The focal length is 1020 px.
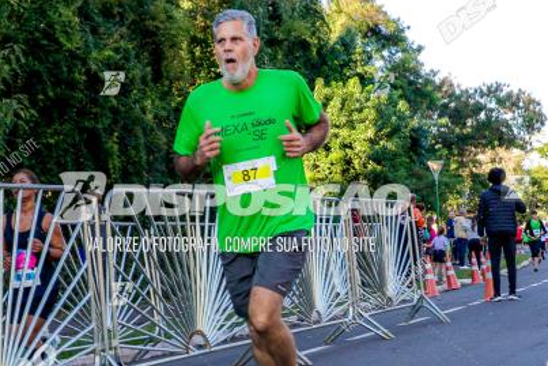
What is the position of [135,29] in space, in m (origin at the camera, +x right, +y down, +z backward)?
(-2.73, -3.02, -20.15)

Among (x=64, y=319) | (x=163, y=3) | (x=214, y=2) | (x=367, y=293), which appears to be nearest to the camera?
(x=64, y=319)

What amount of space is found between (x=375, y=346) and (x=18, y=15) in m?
9.15

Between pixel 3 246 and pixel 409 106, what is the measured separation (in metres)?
36.8

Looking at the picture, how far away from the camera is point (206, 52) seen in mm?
24940

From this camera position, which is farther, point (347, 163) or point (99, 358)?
point (347, 163)

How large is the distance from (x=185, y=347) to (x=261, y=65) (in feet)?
60.2

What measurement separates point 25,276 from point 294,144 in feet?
8.34

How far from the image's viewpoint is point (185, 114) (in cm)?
592

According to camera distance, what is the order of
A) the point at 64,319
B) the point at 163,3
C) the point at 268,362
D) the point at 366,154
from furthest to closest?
the point at 366,154 → the point at 163,3 → the point at 64,319 → the point at 268,362

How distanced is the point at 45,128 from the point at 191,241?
9.79 m

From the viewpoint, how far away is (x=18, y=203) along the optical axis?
6.99 metres

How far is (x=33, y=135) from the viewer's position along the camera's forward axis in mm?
18068

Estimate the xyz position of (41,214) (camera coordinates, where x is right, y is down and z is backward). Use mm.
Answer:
(-1707, 229, -7459)

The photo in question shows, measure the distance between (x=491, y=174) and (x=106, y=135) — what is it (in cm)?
693

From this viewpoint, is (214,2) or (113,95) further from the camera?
(214,2)

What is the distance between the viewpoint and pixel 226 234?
19.0ft

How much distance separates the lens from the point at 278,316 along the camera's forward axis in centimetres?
561

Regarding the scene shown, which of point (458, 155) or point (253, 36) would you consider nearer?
point (253, 36)

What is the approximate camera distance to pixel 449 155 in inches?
1870

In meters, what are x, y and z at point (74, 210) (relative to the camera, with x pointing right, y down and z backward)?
(-1.48, 0.20, -7.54)

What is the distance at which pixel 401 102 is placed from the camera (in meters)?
38.3

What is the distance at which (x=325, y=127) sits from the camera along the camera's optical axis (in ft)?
19.0
